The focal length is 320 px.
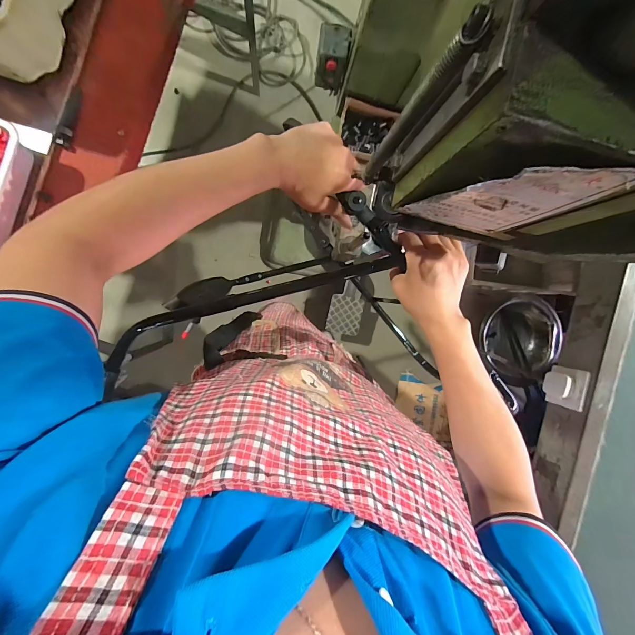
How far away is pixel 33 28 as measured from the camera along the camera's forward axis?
1.546 ft

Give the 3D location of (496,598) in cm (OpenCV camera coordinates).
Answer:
(10.4, 16.4, 18.8)

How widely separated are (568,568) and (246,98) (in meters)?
1.604

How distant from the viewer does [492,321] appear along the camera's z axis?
149.0 cm

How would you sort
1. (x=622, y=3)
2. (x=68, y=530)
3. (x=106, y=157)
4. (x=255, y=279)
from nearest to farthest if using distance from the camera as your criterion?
(x=622, y=3)
(x=68, y=530)
(x=106, y=157)
(x=255, y=279)

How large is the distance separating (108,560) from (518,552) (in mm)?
296

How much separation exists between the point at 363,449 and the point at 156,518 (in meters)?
0.134

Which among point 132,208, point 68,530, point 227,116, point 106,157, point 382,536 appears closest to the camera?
point 68,530

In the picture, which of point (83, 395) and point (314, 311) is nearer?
point (83, 395)

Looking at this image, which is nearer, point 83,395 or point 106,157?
point 83,395

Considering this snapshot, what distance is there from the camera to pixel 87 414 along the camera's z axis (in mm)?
193

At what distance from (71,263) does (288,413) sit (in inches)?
7.98

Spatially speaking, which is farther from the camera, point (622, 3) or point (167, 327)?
point (167, 327)

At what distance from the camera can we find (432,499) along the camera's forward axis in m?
0.225

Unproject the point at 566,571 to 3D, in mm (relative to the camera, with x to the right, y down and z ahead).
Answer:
(196, 199, 252)

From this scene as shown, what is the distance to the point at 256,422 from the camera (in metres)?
0.208

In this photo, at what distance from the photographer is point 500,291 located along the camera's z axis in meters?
1.418

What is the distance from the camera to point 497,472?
342mm

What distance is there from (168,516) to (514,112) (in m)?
0.217

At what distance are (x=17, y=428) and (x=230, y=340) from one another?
353 mm

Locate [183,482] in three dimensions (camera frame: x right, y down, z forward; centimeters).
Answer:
(-6.7, 8.3, 16.2)

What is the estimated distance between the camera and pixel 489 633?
6.73 inches

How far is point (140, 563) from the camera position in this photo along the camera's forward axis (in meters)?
0.129
